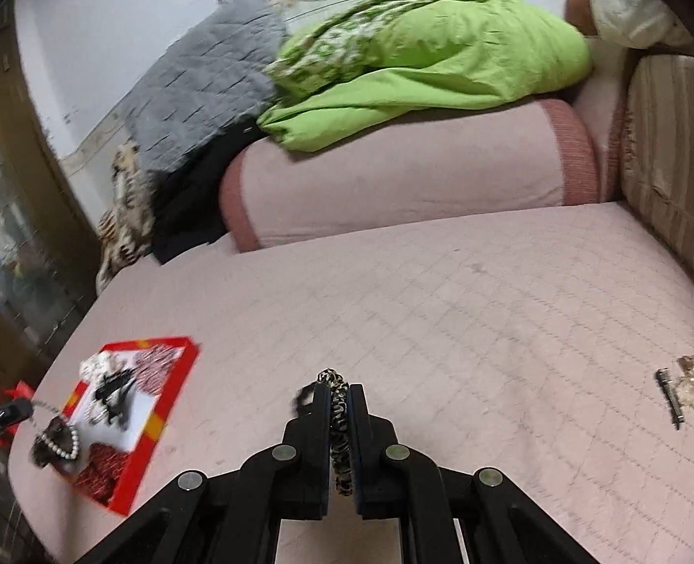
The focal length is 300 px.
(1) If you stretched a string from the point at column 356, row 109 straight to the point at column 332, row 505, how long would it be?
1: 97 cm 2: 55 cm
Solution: 2
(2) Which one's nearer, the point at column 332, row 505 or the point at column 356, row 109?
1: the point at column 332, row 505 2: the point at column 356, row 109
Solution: 1
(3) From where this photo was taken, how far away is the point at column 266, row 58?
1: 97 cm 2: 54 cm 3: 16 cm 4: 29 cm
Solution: 2
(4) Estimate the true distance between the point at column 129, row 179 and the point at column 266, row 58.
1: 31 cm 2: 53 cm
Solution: 2
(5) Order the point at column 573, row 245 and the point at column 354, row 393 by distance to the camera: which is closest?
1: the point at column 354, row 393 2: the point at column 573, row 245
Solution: 1
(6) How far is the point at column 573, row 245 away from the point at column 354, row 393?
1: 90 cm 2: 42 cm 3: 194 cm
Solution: 2
